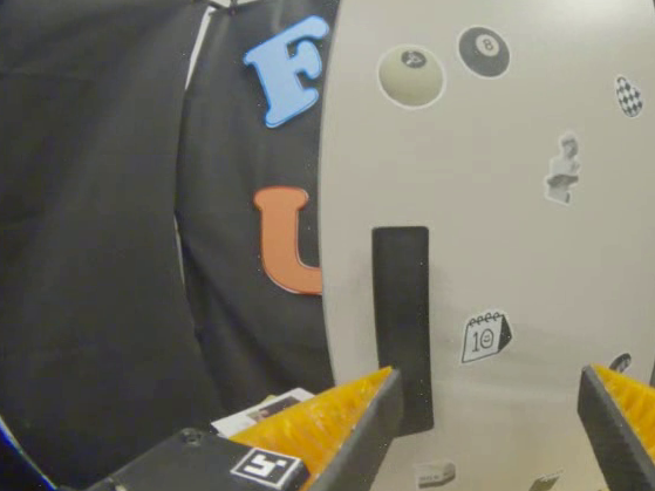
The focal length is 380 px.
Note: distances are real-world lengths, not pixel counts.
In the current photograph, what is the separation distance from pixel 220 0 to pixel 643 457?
5.030 feet

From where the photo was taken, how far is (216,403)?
110.8cm

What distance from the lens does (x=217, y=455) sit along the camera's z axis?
8.8cm

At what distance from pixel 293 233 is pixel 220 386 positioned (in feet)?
2.015

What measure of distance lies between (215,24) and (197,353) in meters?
1.177

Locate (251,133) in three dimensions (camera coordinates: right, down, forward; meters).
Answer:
(-0.233, -0.341, 1.021)

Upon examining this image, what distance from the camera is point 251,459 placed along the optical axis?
0.086 m

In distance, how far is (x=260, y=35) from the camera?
39.89 inches

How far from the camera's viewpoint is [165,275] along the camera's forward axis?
1.038 m

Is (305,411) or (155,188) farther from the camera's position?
(155,188)

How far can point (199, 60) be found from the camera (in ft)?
3.549

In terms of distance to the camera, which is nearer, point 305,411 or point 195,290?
point 305,411

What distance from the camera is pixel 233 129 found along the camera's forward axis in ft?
3.410

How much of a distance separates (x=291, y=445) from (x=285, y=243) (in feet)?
2.907

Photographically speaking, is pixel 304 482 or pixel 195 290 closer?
pixel 304 482

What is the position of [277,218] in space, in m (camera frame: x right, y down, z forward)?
(-0.133, -0.076, 0.988)

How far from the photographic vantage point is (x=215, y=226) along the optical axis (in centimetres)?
105.6
